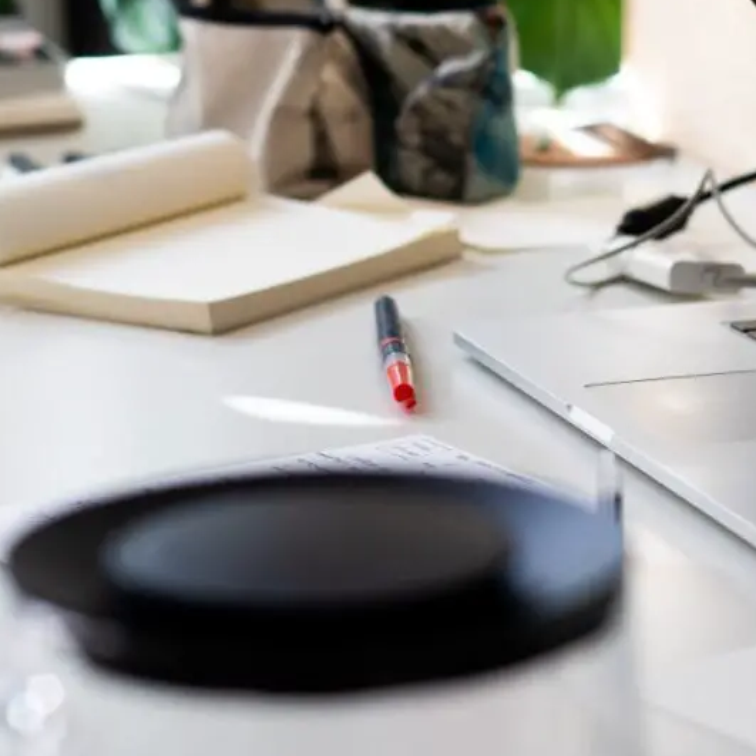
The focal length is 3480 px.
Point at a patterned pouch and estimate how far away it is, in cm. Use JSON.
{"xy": [349, 79], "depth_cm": 154.9}
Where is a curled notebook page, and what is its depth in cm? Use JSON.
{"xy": [83, 201], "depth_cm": 143.2}
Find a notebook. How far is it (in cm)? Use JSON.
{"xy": [170, 241], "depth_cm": 143.9}
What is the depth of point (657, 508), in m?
1.140
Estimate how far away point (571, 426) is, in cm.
122.3
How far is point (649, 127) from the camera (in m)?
1.696
